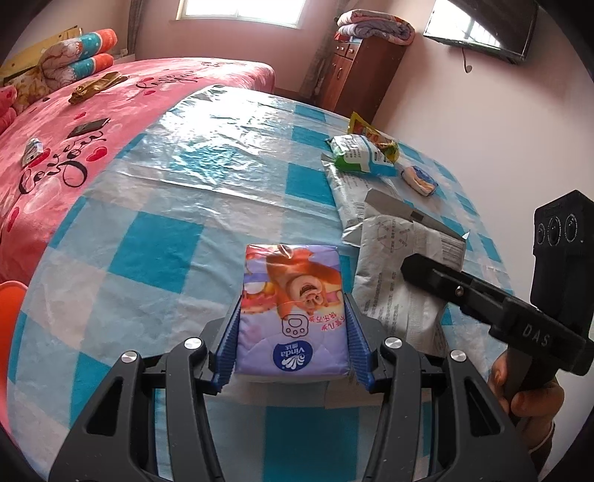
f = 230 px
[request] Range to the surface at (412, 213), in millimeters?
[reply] Depth: 146 millimeters.
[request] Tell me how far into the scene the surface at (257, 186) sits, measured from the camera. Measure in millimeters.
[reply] Its depth is about 198 millimeters.
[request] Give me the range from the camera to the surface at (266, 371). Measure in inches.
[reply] It's 3.4 inches away.
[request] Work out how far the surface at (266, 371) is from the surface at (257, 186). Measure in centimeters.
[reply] About 15.5 centimeters, straight-line.
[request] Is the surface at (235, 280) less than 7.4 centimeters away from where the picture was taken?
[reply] no
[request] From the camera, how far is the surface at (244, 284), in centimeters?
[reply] Roughly 11.1 centimeters from the viewpoint.
